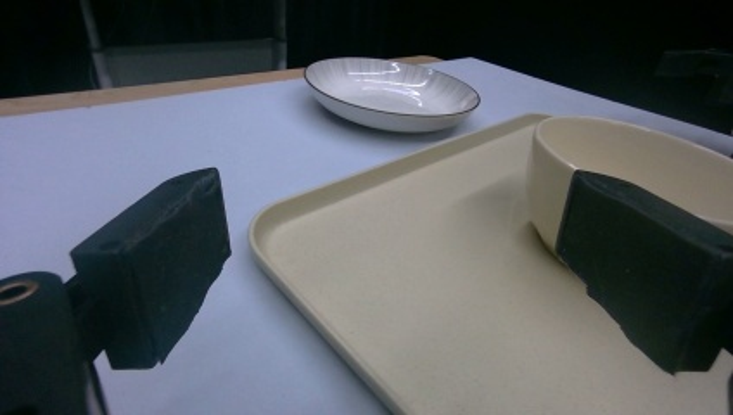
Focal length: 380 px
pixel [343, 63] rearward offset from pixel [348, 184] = 7.5 inches
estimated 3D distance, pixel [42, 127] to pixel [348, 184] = 9.5 inches
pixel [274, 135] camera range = 12.7 inches
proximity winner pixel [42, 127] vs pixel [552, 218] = pixel [552, 218]
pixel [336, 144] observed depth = 12.8 inches
